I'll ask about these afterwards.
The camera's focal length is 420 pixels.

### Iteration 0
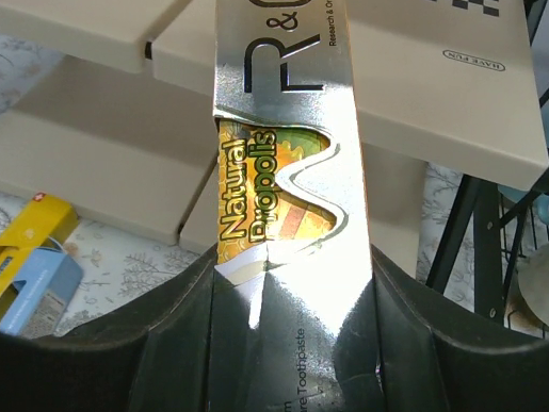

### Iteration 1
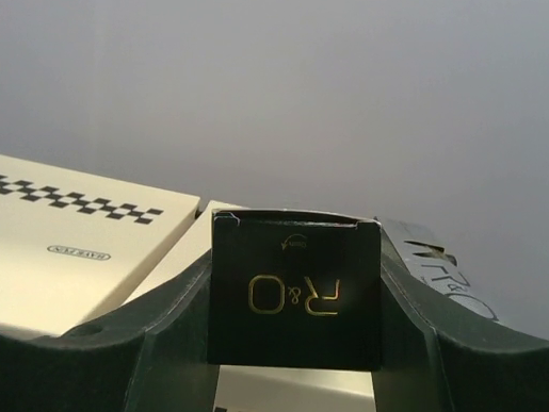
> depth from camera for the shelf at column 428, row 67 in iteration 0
25.8 centimetres
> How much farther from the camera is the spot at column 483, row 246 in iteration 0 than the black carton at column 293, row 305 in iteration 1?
29.3 centimetres
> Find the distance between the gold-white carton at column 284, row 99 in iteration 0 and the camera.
13.2 centimetres
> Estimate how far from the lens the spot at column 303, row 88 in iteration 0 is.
13.3 centimetres
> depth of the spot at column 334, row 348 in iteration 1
11.0 centimetres
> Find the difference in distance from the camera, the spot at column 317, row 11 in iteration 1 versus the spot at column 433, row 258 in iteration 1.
17.3 centimetres
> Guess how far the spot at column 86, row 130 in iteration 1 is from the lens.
50.3 centimetres
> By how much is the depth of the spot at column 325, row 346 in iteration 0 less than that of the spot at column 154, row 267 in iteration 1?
18.9 centimetres
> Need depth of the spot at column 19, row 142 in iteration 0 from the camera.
44.4 centimetres
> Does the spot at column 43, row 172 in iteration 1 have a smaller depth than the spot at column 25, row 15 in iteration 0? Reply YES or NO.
NO
